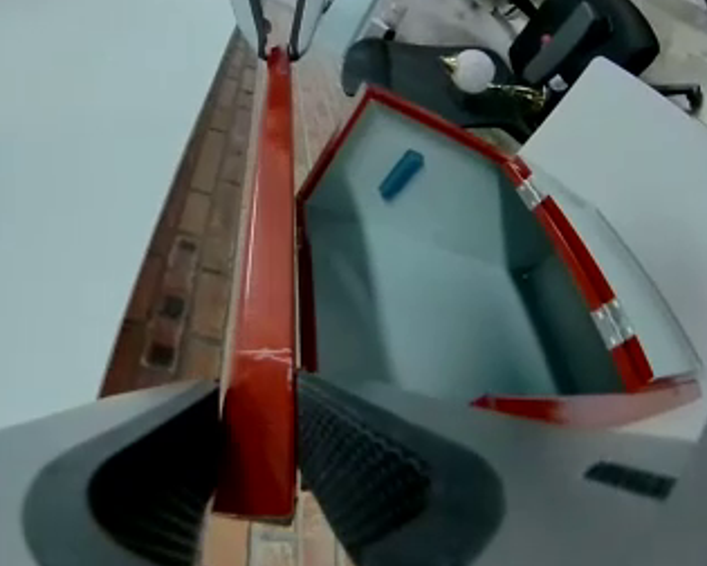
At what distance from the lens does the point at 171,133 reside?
0.455m

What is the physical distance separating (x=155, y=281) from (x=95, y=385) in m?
0.247

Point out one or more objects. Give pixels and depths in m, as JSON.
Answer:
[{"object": "lid", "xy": [268, 286], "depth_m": 0.138}]

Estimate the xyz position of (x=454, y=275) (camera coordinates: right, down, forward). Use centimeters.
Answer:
(16.0, -1.0, 55.4)

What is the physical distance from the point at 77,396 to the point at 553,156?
884 millimetres

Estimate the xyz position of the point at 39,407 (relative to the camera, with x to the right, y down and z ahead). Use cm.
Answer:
(-24.2, 11.9, 20.1)

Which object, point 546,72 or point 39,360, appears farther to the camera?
point 546,72

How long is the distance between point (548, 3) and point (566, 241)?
124.8cm

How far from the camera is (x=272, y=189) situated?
0.526ft

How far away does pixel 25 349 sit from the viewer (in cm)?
21.0

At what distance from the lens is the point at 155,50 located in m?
0.577

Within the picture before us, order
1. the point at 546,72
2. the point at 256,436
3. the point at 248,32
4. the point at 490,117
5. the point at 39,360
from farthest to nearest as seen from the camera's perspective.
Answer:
the point at 490,117 → the point at 546,72 → the point at 248,32 → the point at 39,360 → the point at 256,436

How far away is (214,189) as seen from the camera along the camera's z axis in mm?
623

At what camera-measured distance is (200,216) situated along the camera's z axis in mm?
565

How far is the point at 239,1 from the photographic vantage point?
230 millimetres

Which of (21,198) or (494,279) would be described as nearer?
(21,198)

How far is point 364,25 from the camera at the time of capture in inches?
70.44

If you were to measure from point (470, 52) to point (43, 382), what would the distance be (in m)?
1.270
